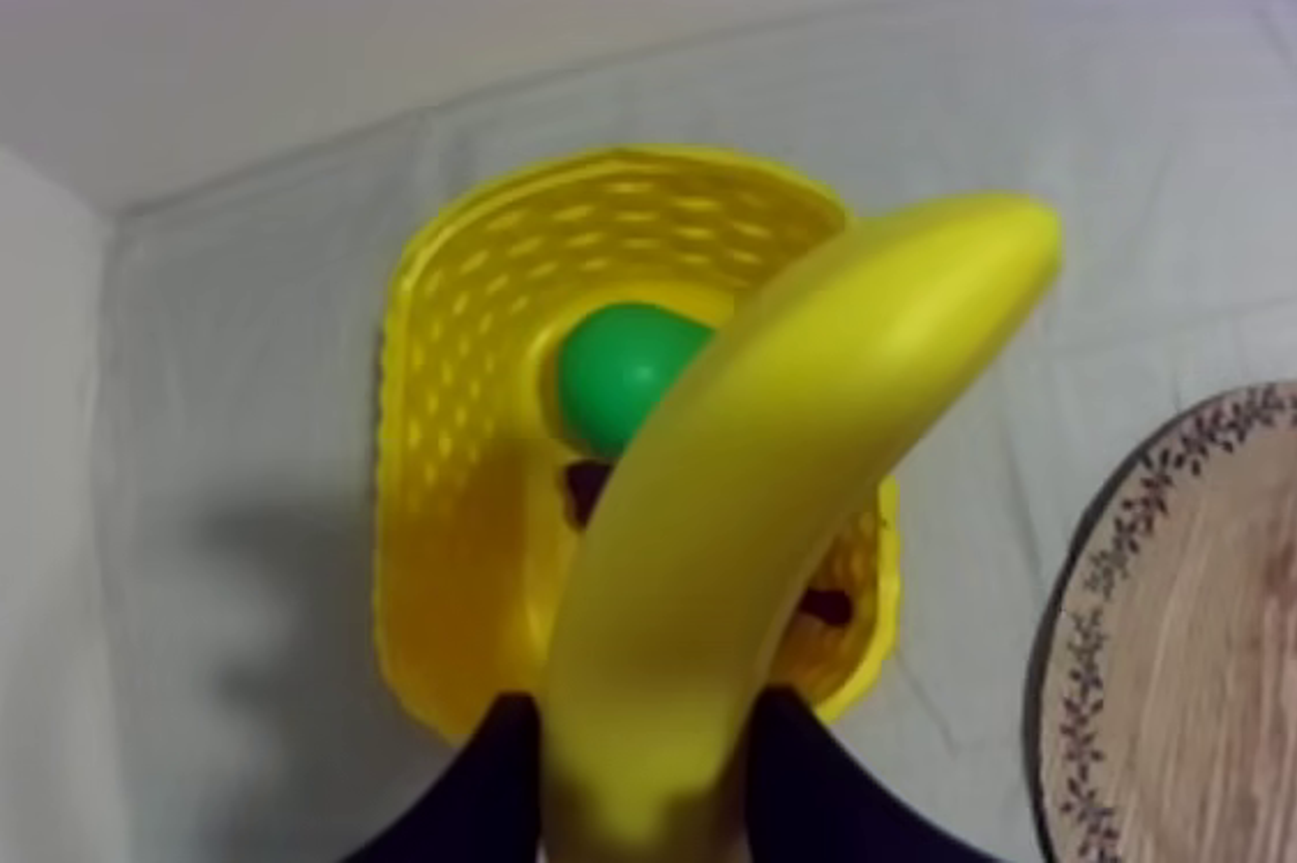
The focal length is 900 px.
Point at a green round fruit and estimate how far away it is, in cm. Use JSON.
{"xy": [621, 374], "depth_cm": 37.5}
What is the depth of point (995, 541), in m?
0.394
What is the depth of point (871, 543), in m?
0.320
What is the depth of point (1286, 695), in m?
0.346
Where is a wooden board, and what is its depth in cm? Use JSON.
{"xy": [1233, 619], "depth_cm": 36.0}
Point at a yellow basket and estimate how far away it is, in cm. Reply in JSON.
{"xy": [458, 458], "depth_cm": 37.7}
